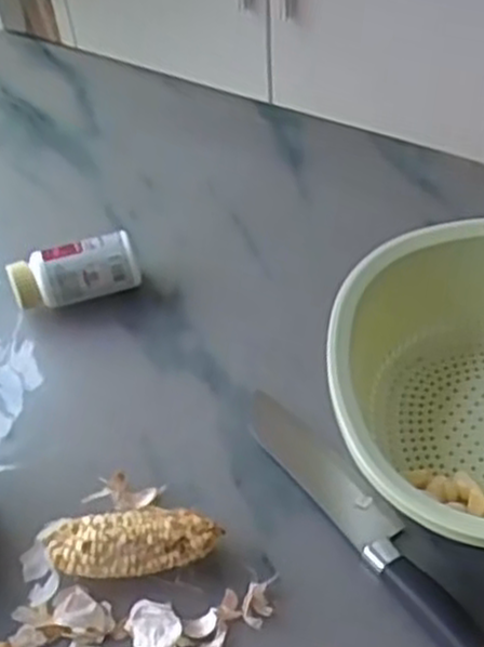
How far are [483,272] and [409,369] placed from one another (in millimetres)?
101

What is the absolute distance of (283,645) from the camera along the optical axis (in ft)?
1.82

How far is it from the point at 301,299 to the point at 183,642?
340mm

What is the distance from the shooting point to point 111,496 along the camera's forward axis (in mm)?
627

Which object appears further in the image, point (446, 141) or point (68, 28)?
point (68, 28)

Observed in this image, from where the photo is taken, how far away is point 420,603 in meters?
0.56

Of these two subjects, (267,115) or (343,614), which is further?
(267,115)

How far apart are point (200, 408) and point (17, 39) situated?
1.904 ft

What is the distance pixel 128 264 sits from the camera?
0.76 m

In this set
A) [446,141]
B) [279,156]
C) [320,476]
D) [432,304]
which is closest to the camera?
[320,476]

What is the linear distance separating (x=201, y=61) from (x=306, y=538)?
4.299 feet

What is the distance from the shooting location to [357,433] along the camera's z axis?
54.3 cm

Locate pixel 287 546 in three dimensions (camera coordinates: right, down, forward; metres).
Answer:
(0.034, 0.166, 0.599)

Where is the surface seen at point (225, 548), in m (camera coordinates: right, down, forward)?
(-0.013, 0.169, 0.608)

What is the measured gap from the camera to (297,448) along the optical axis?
2.189 feet

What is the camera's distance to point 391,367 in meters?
0.70

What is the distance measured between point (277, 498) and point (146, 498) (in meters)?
0.10

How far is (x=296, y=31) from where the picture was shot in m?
1.49

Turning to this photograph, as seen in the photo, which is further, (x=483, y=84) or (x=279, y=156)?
(x=483, y=84)

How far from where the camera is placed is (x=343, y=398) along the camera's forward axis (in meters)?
0.56

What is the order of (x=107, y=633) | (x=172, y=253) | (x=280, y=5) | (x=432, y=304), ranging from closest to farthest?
(x=107, y=633), (x=432, y=304), (x=172, y=253), (x=280, y=5)

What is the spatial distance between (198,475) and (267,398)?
97mm

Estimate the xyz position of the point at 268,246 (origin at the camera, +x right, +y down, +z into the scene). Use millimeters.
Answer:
(27, -72, 822)
